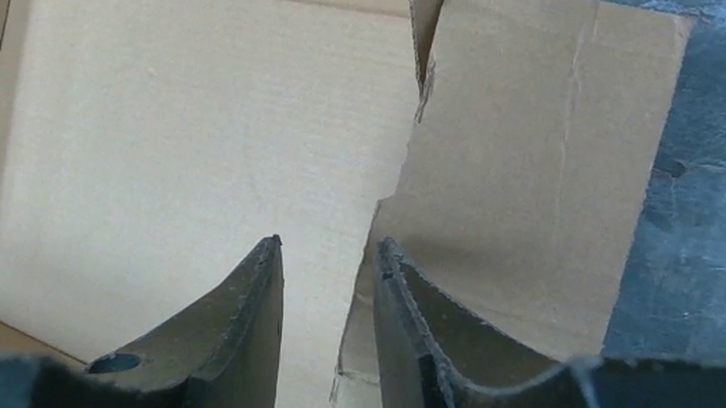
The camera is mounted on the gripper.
Looking at the image, how far left or right of the fingertips is the box seen at (211, 47)? Report lengths in m.
Answer:
0.050 m left
What is the distance between the camera and the box seen at (211, 47)? Report lengths in m.
Answer:
~0.255 m
